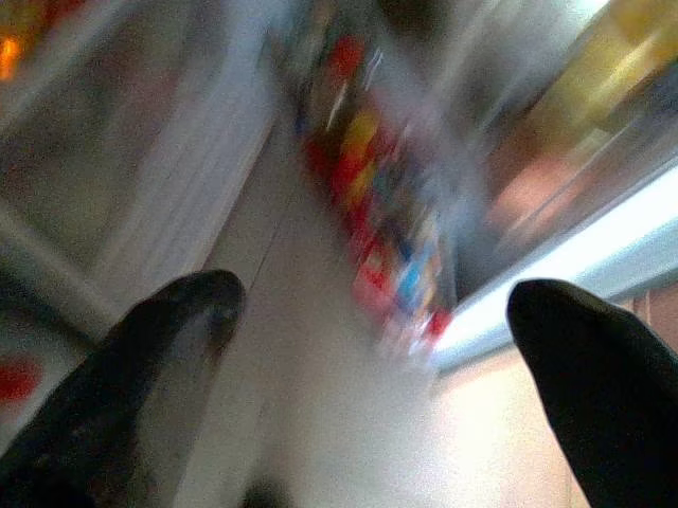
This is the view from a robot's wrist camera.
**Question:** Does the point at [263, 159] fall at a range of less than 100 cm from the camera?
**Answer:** yes

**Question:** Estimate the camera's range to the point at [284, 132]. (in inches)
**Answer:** I'd estimate 33.7 in.

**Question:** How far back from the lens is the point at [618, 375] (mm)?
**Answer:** It's about 69 mm away.

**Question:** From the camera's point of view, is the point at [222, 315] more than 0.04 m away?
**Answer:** yes

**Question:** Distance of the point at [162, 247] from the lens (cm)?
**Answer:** The camera is 60.8 cm from the point at [162, 247].

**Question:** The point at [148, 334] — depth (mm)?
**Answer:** 68 mm, roughly.

